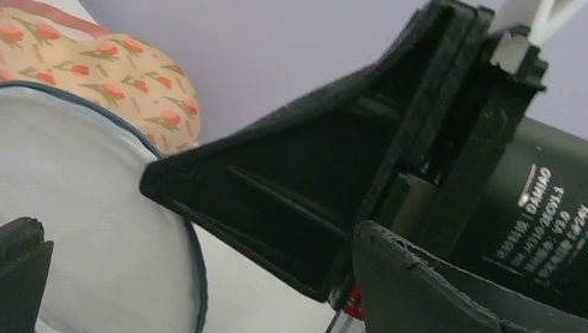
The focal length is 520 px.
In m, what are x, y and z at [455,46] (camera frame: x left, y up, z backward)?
(-0.044, 0.033, -0.153)

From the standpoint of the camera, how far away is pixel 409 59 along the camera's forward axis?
0.160m

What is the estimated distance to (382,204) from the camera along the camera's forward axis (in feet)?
0.530

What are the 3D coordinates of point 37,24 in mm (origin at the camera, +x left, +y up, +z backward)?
(285, 159, -545)

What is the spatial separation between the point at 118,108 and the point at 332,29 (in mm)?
280

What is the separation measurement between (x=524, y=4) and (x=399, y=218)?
0.073 metres

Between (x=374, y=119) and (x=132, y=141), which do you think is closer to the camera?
(x=374, y=119)

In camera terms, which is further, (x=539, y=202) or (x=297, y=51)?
(x=297, y=51)

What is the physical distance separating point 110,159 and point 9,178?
2.59 inches

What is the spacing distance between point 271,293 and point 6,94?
0.476m

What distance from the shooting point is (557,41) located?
58.4 centimetres

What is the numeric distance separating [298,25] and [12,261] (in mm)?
594

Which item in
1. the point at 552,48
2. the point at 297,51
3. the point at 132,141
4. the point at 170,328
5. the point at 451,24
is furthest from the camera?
the point at 297,51

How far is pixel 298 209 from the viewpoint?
174 millimetres

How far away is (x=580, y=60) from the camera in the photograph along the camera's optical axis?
0.582 meters

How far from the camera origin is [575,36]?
0.578 m

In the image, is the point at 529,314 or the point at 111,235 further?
the point at 111,235

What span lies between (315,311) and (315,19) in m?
0.368

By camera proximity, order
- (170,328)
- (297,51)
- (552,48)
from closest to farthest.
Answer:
(170,328)
(552,48)
(297,51)

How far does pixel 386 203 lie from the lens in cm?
16.1

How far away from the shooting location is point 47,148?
0.671 feet

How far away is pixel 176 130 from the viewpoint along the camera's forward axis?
627 millimetres

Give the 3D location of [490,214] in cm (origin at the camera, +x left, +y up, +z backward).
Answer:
(-5.5, -1.4, -15.9)
